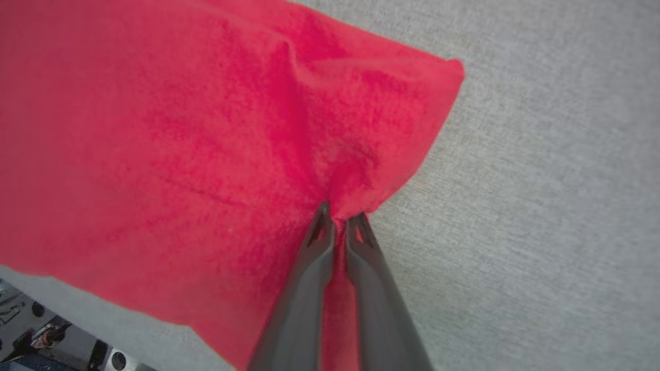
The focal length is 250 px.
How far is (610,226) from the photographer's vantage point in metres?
0.12

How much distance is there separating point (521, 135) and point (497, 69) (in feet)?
0.11

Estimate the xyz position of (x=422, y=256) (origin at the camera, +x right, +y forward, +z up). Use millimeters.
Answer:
(45, 122, -35)

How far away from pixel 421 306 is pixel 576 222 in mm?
85

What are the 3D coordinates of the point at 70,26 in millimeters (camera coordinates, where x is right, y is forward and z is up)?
(-144, 132, 88)

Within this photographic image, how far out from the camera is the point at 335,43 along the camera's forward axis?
0.383 ft

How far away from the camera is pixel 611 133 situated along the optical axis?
0.12 metres

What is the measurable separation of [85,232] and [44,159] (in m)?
0.05

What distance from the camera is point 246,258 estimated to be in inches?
5.02

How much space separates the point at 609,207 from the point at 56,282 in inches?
12.23

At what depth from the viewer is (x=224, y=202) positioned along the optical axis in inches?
5.01

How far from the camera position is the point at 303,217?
0.12m

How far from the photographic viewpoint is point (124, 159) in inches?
5.22

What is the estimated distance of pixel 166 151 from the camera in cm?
13.0

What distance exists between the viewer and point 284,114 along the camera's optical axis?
118 mm

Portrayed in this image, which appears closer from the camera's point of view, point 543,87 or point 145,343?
point 543,87

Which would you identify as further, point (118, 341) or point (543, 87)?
point (118, 341)

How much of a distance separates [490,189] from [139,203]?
0.583 feet

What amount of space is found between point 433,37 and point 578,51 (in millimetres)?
72

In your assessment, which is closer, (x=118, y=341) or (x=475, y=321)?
(x=475, y=321)

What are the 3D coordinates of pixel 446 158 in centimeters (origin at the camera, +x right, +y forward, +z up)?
(5.6, 12.0, 1.2)
